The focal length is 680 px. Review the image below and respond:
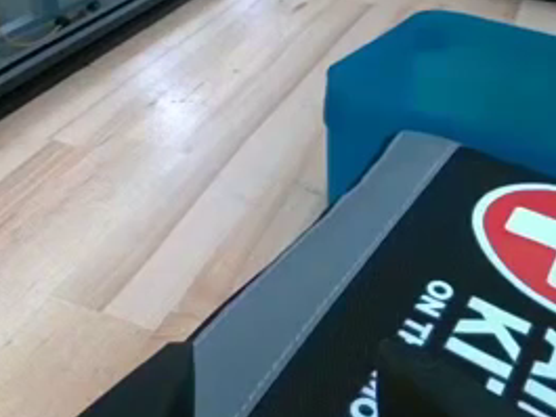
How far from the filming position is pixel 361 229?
19.0 centimetres

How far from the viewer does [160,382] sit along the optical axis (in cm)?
8.4

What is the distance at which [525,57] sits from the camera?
1.153 ft

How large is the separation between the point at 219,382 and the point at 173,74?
1.071ft

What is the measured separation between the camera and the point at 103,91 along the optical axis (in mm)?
412

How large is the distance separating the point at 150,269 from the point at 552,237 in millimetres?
151

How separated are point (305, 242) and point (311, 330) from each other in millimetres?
40

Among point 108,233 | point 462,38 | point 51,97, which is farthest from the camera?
point 51,97

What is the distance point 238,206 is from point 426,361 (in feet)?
0.73

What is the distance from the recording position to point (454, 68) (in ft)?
1.21

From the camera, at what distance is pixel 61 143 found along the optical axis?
35.4cm

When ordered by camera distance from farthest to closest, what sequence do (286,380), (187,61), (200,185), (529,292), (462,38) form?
(187,61), (462,38), (200,185), (529,292), (286,380)

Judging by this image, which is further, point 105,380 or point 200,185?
point 200,185

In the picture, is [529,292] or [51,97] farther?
[51,97]

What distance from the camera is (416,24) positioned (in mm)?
355

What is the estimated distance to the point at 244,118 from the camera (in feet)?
1.29

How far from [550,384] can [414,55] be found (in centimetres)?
24.1

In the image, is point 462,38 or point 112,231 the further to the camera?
point 462,38

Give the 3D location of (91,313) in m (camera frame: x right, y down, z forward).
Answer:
(-0.070, 0.039, 0.248)

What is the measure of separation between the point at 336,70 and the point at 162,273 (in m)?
0.11

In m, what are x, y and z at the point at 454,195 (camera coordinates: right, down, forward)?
(0.052, -0.003, 0.209)

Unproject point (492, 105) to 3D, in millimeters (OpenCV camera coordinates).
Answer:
(110, -53, 368)

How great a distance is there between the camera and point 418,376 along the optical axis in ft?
0.30
